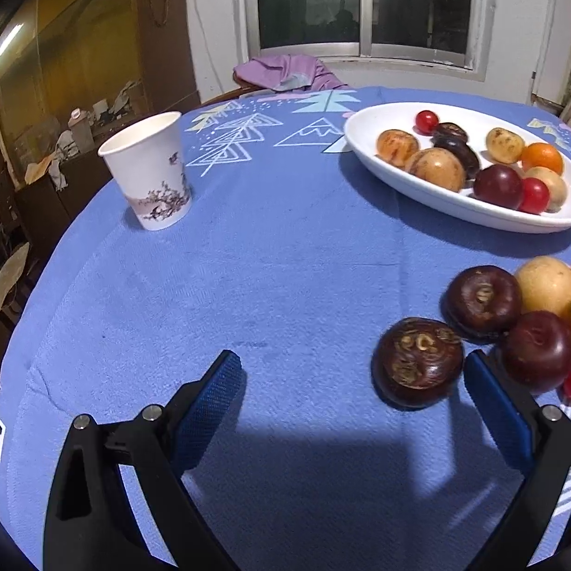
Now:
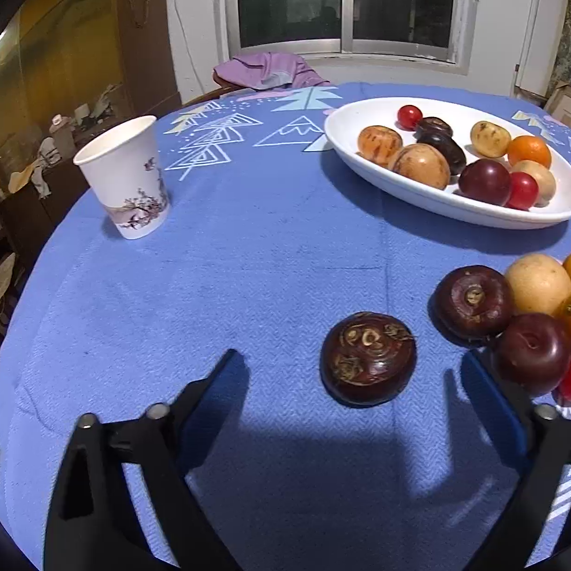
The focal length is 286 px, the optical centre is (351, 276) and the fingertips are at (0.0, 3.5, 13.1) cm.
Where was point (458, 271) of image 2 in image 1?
[470, 270]
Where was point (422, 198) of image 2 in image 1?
[437, 200]
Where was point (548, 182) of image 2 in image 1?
[560, 188]
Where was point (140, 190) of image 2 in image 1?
[164, 183]
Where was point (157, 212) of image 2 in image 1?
[179, 205]
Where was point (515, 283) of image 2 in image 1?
[524, 283]
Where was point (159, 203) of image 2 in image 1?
[182, 196]
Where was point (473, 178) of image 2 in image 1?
[487, 183]
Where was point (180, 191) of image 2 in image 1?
[201, 187]
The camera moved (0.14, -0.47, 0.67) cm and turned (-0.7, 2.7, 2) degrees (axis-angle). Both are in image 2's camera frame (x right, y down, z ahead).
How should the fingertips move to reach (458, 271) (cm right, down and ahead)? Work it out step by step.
Same point in image 1: (470, 270)
Lens distortion: small
With the camera's turn undone = (470, 270) rotated by (0.7, -2.7, -2) degrees = (454, 263)
Shift in y = 263 - 271 = -8 px, too small to triangulate
Estimated depth: about 14.1 cm
Right of the camera: about 5.5 cm
Down from the camera: about -0.3 cm
From the fingertips = (right, down, depth) - fingertips = (5.5, -0.3, 14.1) - (0.0, 3.5, 13.1) = (5.5, -3.8, 1.0) cm
Between the fingers? no
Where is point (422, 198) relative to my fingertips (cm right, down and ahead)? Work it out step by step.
Same point in image 1: (437, 200)
Lens distortion: small
With the camera's turn undone = (437, 200) rotated by (0.7, -2.7, -2) degrees = (420, 195)
Shift in y = 195 - 198 = -3 px, too small to triangulate
Estimated depth: about 16.7 cm
Right of the camera: about 4.3 cm
Down from the camera: about -4.8 cm
From the fingertips = (right, down, depth) - fingertips = (4.3, -4.8, 16.7) - (0.0, 3.5, 13.1) = (4.3, -8.3, 3.6) cm
Between the fingers? no
